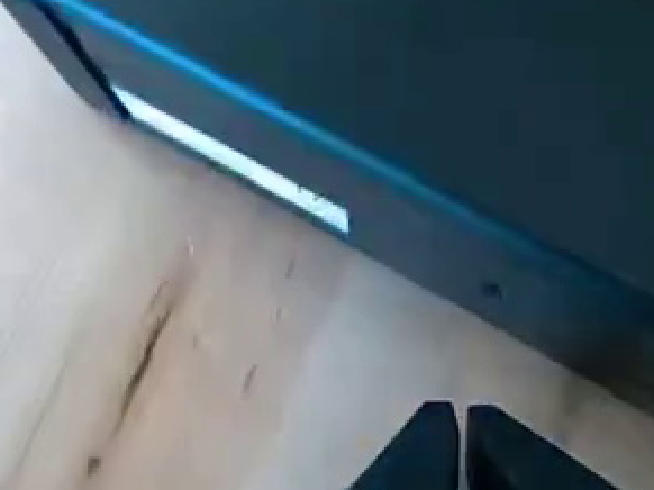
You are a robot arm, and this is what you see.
depth reading for the spot at 237,320 ... 114mm.
depth reading for the spot at 189,268 ... 117mm.
depth reading for the spot at 545,369 ... 109mm.
depth reading for the spot at 553,371 ... 109mm.
depth reading for the spot at 520,356 ... 110mm.
